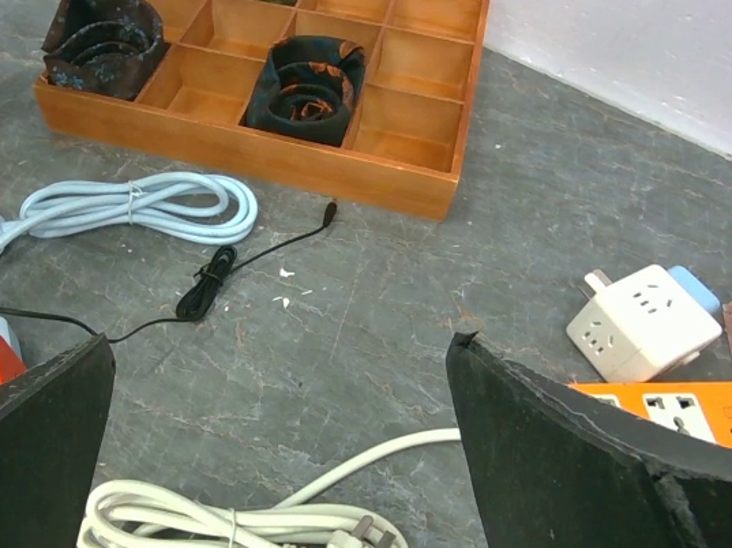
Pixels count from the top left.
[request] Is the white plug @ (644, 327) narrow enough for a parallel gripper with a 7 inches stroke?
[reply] Yep.
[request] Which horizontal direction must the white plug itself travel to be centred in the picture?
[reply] Left.
